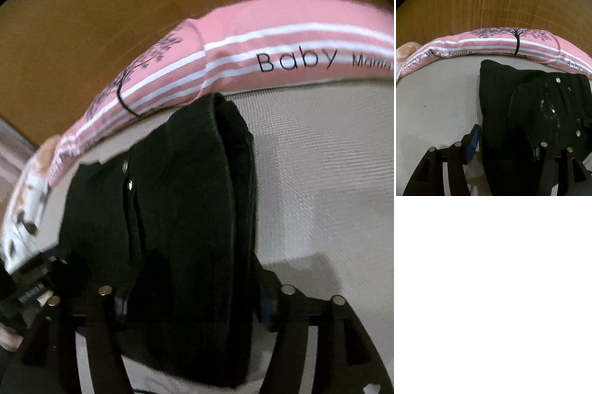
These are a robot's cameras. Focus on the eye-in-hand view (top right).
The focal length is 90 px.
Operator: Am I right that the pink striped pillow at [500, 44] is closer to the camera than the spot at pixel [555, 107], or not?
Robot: No
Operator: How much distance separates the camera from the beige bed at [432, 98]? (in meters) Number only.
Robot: 0.16
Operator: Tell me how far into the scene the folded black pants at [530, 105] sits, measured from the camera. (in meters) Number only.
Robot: 0.13
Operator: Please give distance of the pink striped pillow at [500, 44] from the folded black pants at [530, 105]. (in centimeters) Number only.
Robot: 18
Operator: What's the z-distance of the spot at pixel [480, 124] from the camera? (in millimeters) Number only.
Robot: 139
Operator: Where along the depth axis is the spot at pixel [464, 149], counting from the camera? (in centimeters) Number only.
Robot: 7
